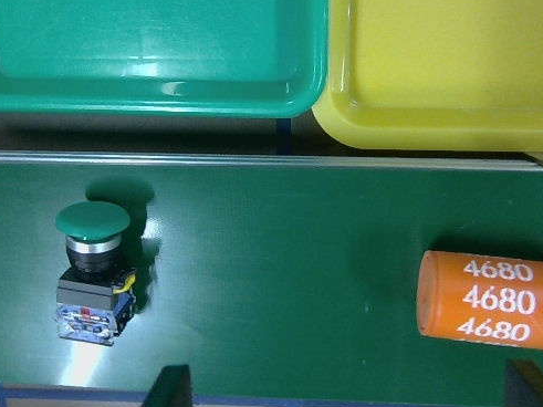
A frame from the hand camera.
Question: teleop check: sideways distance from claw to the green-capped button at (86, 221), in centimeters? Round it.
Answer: left 14

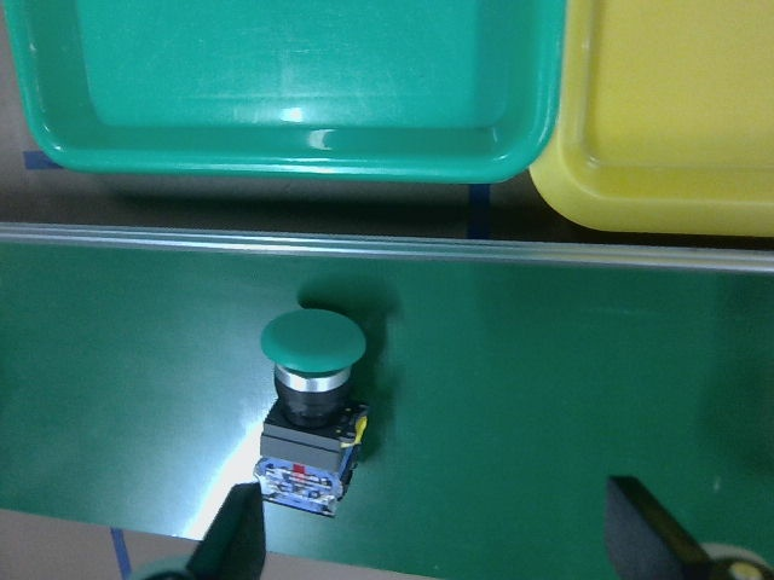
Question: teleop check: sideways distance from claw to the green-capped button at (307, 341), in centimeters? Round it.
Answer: left 4

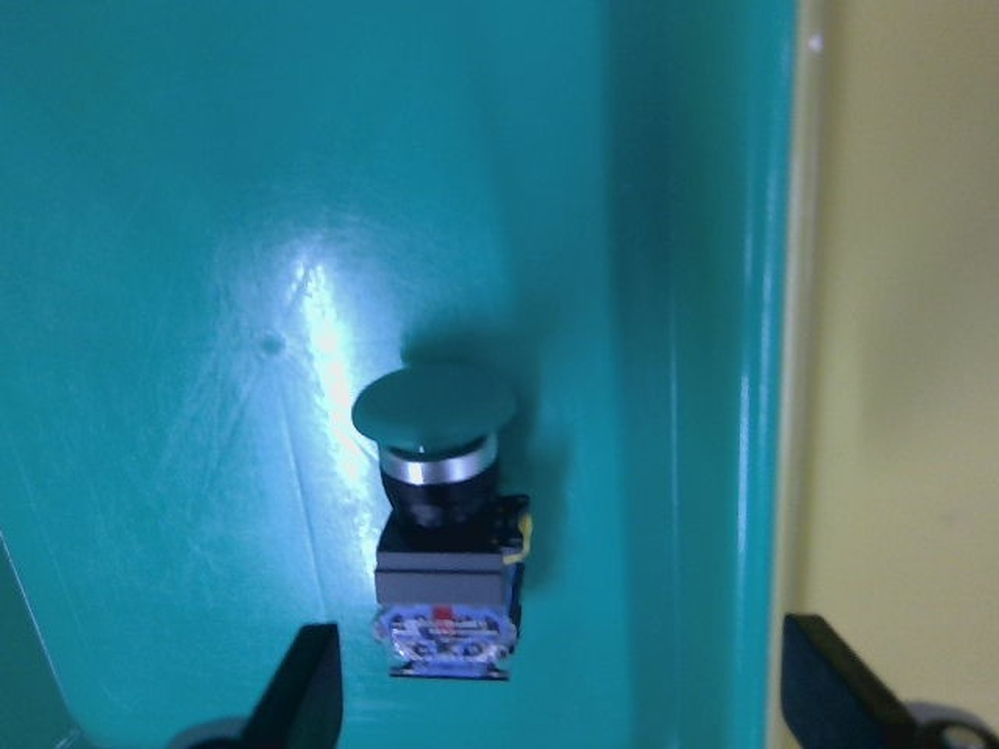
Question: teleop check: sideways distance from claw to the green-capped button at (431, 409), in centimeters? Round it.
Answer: left 3

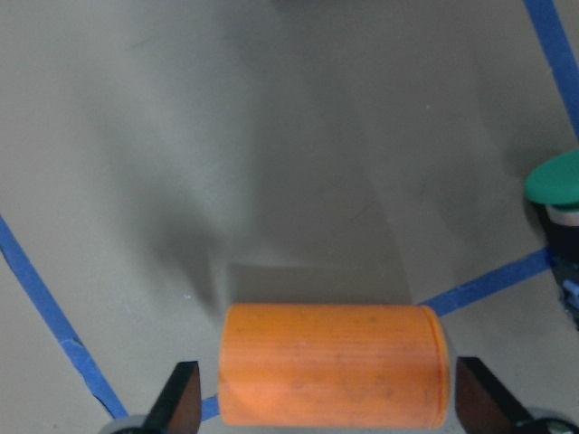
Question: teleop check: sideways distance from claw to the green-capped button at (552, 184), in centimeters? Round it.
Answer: right 8

